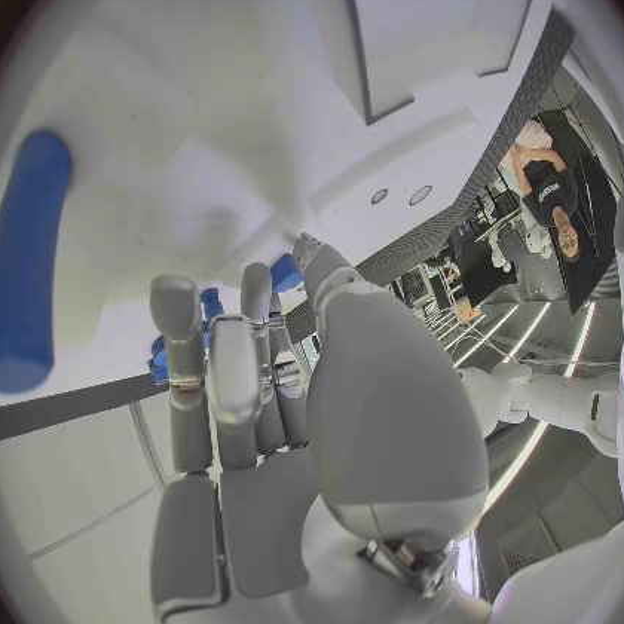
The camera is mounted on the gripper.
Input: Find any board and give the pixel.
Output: [198, 150]
